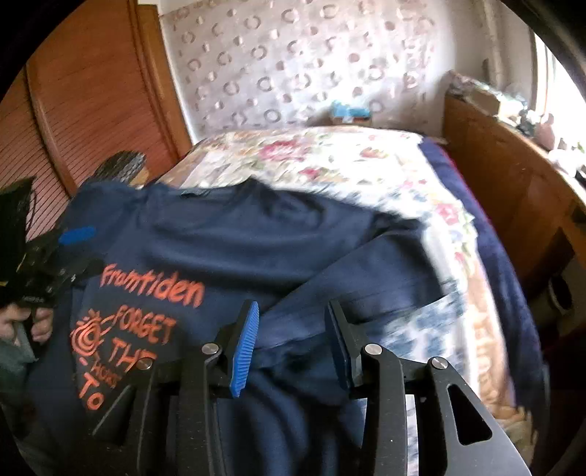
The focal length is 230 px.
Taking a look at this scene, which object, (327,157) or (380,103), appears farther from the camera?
(380,103)

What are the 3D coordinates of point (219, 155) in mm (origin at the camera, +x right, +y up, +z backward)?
(-396, 521, -1169)

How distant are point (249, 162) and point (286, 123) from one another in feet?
3.465

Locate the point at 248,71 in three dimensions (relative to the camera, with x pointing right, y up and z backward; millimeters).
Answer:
(-362, 1495, -1517)

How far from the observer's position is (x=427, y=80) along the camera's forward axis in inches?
49.19

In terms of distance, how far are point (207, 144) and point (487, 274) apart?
1507 mm

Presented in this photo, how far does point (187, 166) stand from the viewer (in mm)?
1076

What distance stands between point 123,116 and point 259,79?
121.1 centimetres

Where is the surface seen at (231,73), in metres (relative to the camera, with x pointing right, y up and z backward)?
(-0.520, 1.516, -1.532)

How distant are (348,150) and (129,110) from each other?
1.149m

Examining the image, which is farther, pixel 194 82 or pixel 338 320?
pixel 194 82

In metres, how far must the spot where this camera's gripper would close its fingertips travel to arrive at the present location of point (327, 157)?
0.999

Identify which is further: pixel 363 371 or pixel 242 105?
pixel 242 105

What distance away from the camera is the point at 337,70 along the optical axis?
4.684ft

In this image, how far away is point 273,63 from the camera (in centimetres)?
144.4

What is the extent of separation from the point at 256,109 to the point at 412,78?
135.0 cm

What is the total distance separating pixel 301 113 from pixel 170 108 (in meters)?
1.182

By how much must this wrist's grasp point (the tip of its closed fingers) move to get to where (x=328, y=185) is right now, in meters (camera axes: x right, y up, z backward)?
(0.129, 0.277, -0.704)

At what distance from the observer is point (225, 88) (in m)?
1.642

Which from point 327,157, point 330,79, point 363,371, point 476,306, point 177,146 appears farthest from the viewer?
point 330,79

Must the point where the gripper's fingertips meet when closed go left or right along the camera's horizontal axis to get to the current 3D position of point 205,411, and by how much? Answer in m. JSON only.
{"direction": "left", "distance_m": 0.024}

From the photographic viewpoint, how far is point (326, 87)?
1.552m

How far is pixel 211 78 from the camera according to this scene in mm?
1571

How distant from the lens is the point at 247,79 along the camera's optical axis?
157.5cm

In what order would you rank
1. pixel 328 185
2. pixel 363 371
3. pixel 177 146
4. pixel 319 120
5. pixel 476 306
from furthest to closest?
pixel 319 120
pixel 177 146
pixel 328 185
pixel 476 306
pixel 363 371

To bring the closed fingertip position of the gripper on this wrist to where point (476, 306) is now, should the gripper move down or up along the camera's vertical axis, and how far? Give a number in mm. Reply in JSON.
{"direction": "down", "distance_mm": 77}

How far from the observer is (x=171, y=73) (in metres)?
1.468
